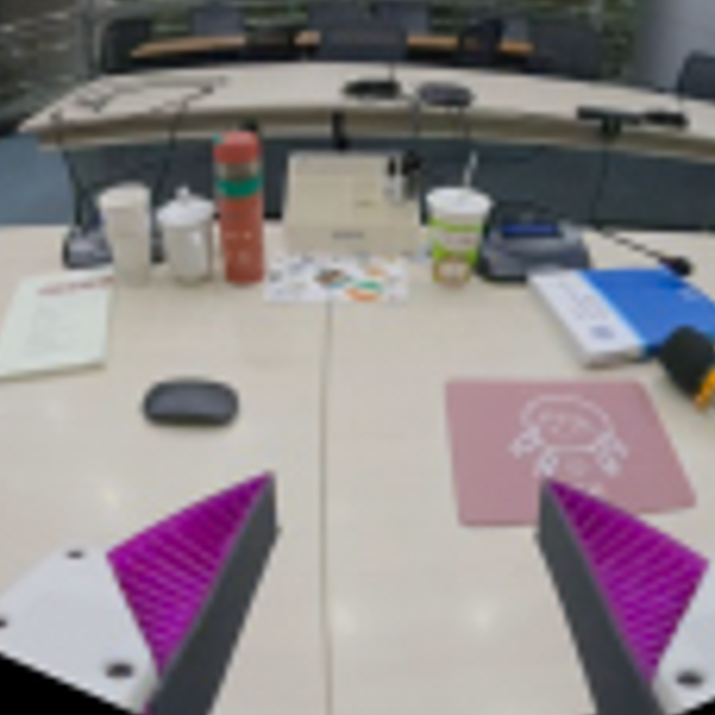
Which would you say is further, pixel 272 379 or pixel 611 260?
pixel 611 260

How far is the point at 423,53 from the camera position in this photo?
3.696 metres

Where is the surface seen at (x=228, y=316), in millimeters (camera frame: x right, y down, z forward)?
(-178, -53, 742)

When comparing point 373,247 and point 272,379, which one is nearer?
point 272,379

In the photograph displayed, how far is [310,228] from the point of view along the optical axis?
2.855ft

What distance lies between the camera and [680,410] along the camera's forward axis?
0.591m

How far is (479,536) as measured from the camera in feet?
1.571

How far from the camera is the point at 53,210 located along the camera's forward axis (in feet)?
9.517

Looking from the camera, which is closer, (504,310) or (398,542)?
(398,542)

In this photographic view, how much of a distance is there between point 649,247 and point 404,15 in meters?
4.292

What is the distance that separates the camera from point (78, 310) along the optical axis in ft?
2.373

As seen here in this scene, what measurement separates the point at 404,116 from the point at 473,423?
1468 millimetres

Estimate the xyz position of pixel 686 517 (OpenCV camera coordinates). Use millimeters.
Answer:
(327, 176, 470)

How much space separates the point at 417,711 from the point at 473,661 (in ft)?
0.208

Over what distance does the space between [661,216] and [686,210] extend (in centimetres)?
15.2

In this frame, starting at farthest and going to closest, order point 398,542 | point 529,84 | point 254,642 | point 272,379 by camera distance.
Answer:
point 529,84
point 272,379
point 398,542
point 254,642

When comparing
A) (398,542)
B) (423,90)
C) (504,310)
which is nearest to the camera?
(398,542)

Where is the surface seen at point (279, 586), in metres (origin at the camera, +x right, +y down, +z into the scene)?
(-0.069, 0.197, 0.437)

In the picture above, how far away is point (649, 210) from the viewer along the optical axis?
2.264 meters

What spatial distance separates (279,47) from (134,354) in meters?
2.595

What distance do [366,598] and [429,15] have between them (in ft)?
16.560

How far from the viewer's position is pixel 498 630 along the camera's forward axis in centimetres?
40.1

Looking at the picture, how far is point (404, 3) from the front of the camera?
13.729ft
